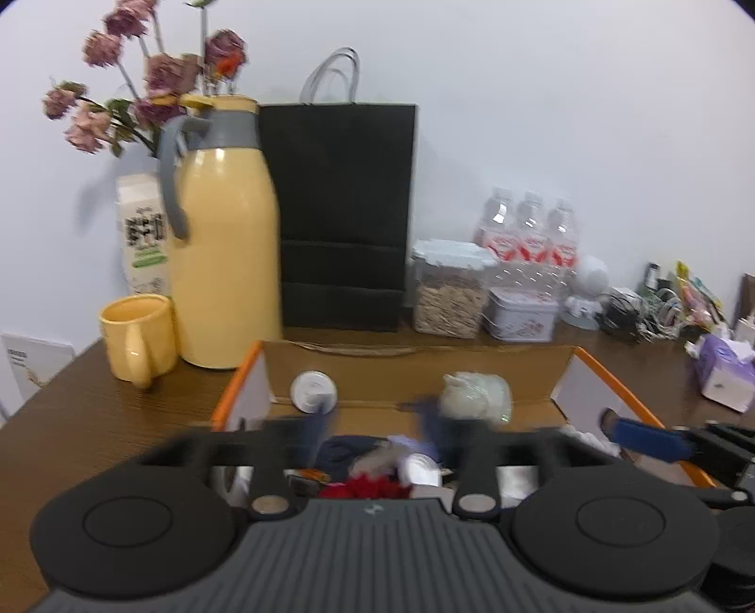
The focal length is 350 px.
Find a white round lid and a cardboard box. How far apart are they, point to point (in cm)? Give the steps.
White round lid: at (313, 388), depth ≈ 31.5 cm
Cardboard box: at (557, 384), depth ≈ 34.7 cm
Difference in the image plane ≈ 25.7 cm
Depth difference = 34.7 - 31.5 = 3.2 cm
Straight-line distance = √(difference in the image plane² + depth difference²) = √(25.7² + 3.2²) = 25.9 cm
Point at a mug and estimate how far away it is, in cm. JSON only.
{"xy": [135, 324], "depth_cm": 30.8}
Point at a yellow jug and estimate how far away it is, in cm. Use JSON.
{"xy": [221, 205], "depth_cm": 32.4}
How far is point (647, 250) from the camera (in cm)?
59.1
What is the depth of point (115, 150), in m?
0.350
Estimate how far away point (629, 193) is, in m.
0.549
